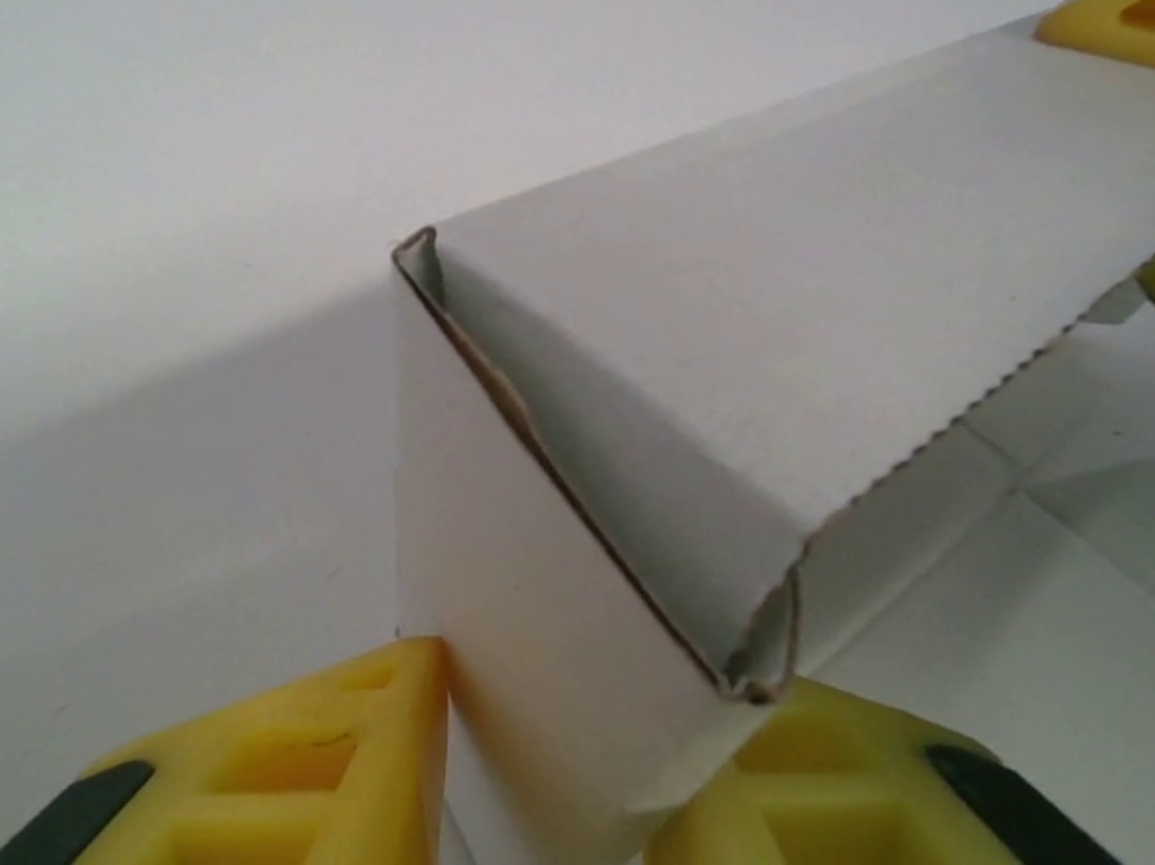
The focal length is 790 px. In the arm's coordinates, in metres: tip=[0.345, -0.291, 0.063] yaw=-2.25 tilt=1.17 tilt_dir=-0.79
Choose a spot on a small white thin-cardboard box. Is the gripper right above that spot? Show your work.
Small white thin-cardboard box: at (700, 364)
Where the gripper would land: (525, 676)
Error right in the image ≈ 0.000 m
Error up in the image ≈ 0.004 m
Image right, in the arm's axes = (cos(yaw), sin(yaw)) = (cos(-2.25), sin(-2.25)) = (-0.628, -0.778)
Image up, in the arm's axes = (-sin(yaw), cos(yaw)) = (0.778, -0.628)
Move = error right × image right + error up × image up = 0.000 × (-0.628, -0.778) + 0.004 × (0.778, -0.628) = (0.003, -0.003) m
New position = tip + move = (0.345, -0.291) + (0.003, -0.003) = (0.348, -0.294) m
Length of the move = √(0.003² + (-0.003)²) = 0.004 m
Lined up (within 0.02 m)? 0.004 < 0.02, so yes
